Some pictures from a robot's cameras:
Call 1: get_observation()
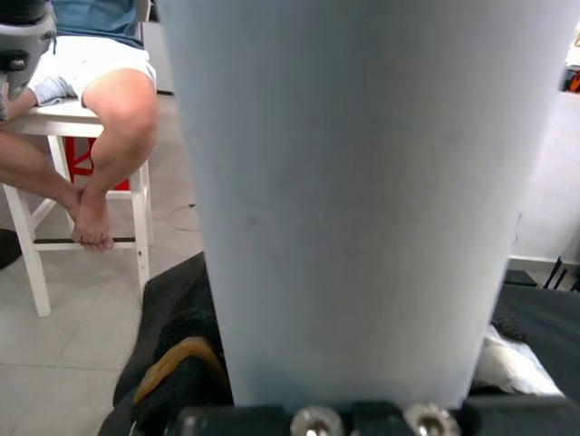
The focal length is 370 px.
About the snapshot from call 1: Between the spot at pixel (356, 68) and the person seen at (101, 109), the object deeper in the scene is the person seen at (101, 109).
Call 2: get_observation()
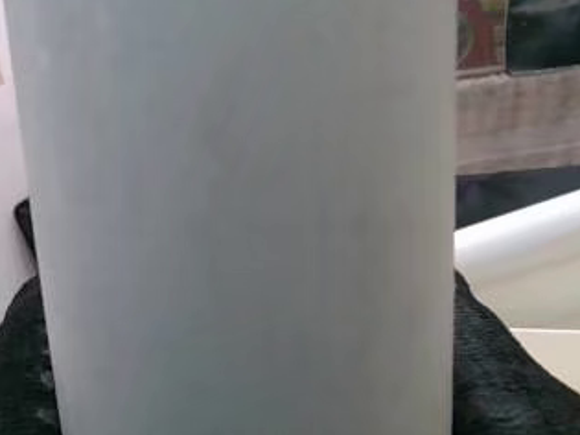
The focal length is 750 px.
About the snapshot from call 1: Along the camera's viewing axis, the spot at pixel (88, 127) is 85 centimeters out.
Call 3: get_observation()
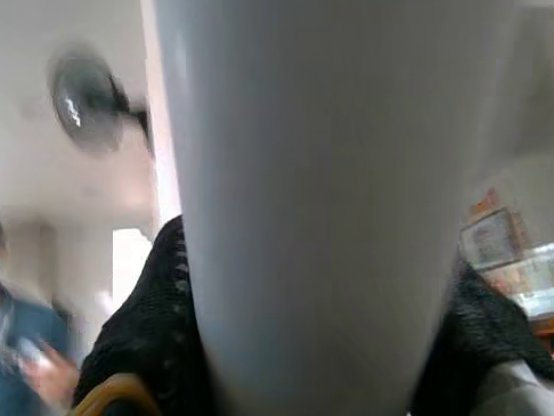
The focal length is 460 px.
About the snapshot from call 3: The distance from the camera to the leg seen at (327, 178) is 6 centimeters.
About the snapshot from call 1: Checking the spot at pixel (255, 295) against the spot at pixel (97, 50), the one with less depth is the spot at pixel (255, 295).
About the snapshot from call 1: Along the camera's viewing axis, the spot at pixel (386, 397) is 6 centimeters out.
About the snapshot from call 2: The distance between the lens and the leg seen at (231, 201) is 6 centimeters.
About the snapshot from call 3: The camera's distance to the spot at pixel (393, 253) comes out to 6 centimeters.
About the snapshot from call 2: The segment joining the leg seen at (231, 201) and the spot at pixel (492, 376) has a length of 3 centimeters.
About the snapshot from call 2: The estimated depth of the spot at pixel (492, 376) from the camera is 7 centimeters.
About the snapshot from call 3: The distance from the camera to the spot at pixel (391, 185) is 6 centimeters.
